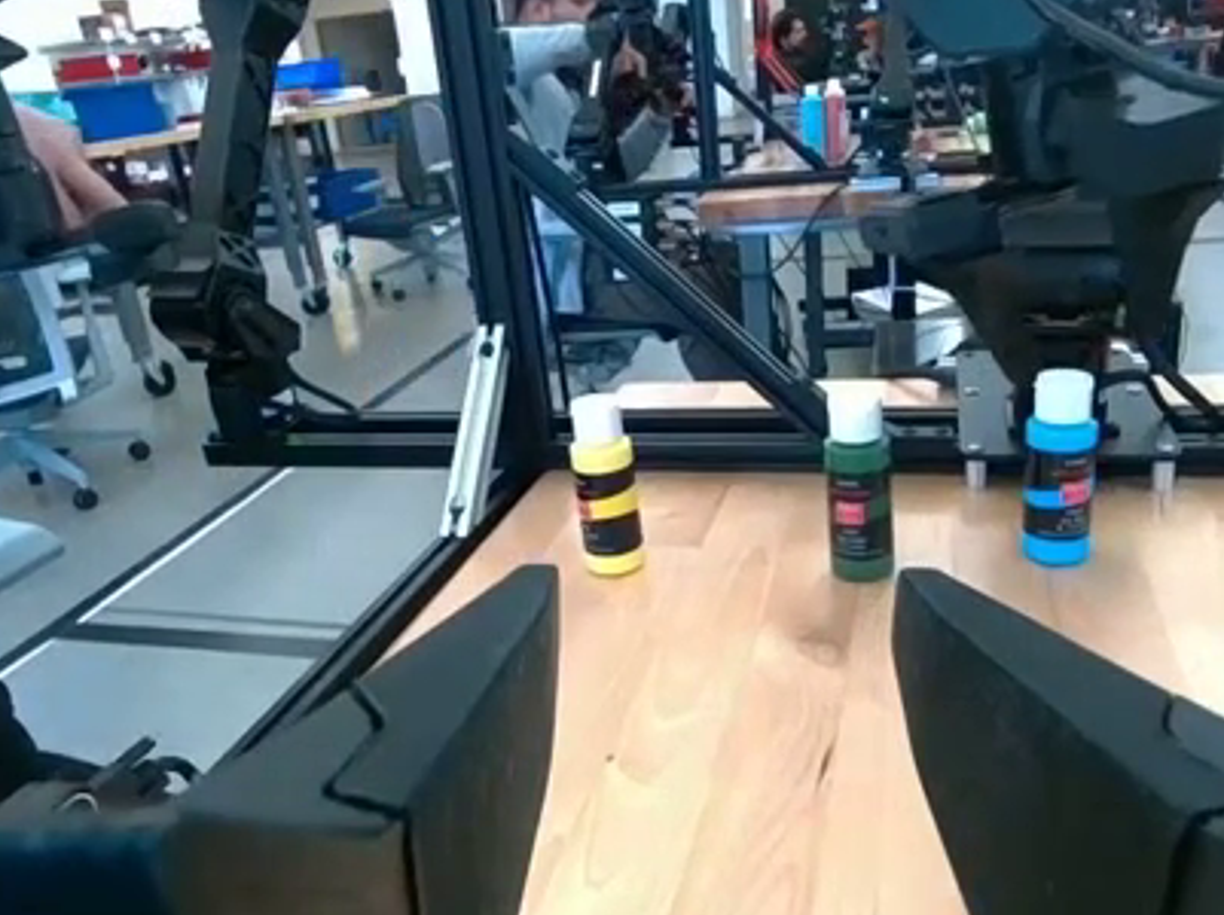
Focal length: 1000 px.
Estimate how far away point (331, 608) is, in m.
2.222
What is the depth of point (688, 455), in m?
0.689
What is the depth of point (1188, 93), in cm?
37.1
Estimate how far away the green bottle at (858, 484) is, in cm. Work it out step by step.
True size ≈ 10.4 cm
Edge pixels: (854, 387), (864, 582)
Size in pixels = √((864 - 854)² + (582 - 387)²) = 195 px
Distance from the camera = focal length · true size / size in pixels = 1000 · 10.4 / 195 = 53.3 cm
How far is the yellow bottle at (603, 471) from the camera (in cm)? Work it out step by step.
True size ≈ 10.2 cm
Edge pixels: (595, 394), (615, 573)
Size in pixels = √((615 - 595)² + (573 - 394)²) = 180 px
Distance from the camera = focal length · true size / size in pixels = 1000 · 10.2 / 180 = 56.7 cm
